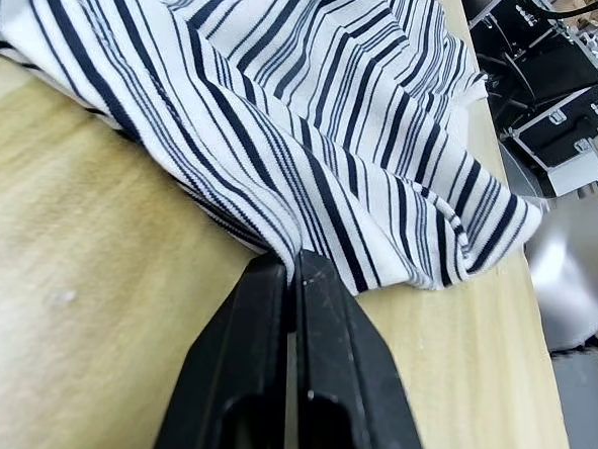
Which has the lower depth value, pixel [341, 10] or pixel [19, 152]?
pixel [19, 152]
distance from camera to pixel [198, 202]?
93 mm
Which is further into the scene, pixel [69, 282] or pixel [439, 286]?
pixel [439, 286]
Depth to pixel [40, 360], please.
62 mm
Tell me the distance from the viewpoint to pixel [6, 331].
61 mm
